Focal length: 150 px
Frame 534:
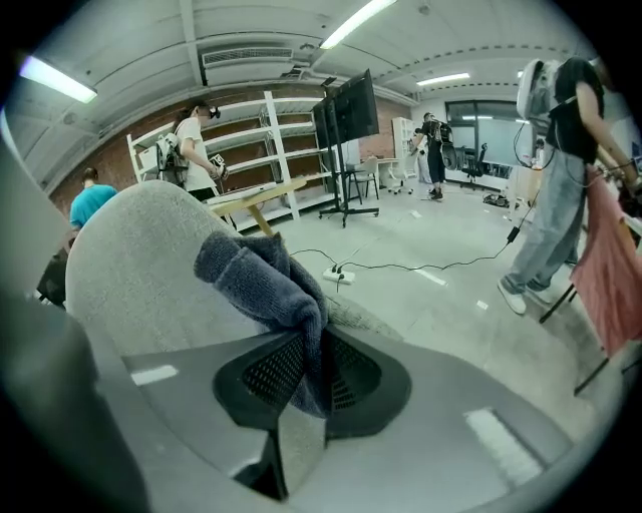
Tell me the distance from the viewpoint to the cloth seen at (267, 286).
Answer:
About 8 cm.
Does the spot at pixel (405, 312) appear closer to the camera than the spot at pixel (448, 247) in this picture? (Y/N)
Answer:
Y.
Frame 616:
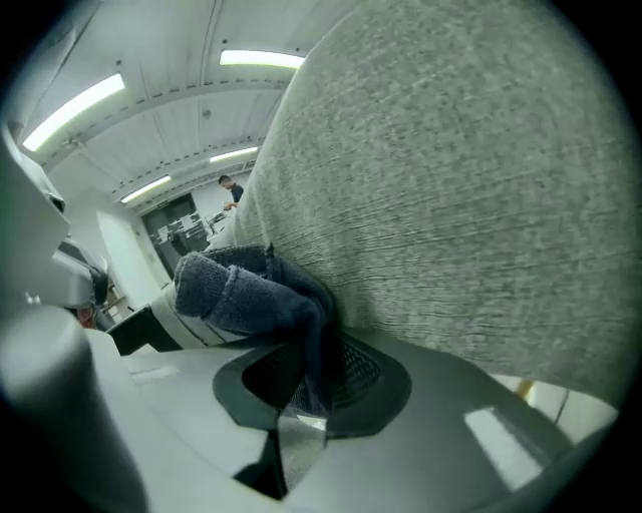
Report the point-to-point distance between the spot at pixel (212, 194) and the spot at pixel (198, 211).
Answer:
About 73 cm.
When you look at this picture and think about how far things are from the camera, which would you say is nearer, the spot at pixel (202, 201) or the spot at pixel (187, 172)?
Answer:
The spot at pixel (187, 172).
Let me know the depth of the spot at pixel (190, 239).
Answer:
About 407 cm.
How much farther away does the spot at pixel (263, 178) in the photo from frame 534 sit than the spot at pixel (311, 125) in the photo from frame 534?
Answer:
About 53 cm.
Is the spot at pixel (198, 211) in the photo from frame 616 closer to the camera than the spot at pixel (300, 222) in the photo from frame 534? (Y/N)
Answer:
N.
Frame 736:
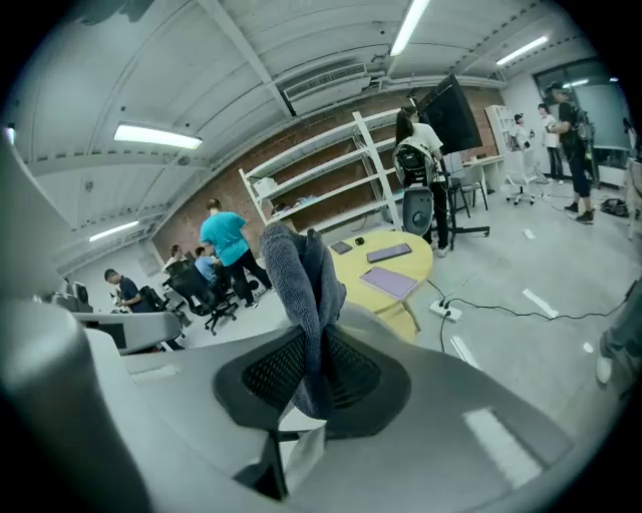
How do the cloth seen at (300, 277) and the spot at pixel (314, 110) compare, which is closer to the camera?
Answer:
The cloth seen at (300, 277).
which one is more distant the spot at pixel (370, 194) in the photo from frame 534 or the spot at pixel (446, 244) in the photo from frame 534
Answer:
The spot at pixel (370, 194) in the photo from frame 534.
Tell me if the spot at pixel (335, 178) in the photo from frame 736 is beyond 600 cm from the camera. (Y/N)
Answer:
N.
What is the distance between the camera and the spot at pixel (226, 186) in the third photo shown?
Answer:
About 283 cm.
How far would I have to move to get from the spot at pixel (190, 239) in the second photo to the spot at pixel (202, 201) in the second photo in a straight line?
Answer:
About 131 cm.
